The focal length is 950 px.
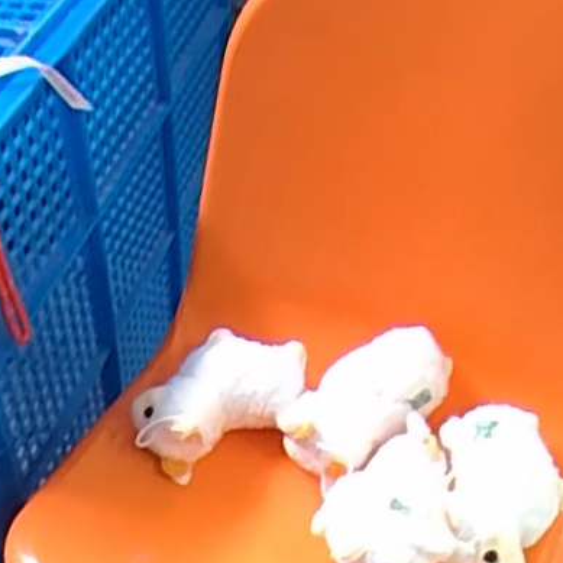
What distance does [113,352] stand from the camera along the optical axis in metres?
0.858

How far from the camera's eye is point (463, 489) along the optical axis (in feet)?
1.947

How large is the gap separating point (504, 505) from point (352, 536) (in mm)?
101

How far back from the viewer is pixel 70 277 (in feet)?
2.398

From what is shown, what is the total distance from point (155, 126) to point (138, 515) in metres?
0.390

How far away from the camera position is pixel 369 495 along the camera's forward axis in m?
0.568

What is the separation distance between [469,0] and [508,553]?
1.066 ft

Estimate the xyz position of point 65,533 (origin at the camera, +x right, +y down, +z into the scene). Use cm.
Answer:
(-13.8, 16.0, 58.5)

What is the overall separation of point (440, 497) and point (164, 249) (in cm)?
45.9

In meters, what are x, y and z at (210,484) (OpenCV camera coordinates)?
(-0.049, 0.140, 0.640)

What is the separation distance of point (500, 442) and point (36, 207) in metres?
0.350

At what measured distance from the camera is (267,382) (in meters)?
0.643

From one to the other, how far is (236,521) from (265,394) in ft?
0.287

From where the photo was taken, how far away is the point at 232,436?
2.169ft

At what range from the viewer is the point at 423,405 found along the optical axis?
636 millimetres

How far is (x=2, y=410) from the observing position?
0.653 m

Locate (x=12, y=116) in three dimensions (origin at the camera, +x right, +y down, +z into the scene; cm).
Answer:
(-17.0, -10.2, 60.7)

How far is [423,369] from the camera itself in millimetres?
628
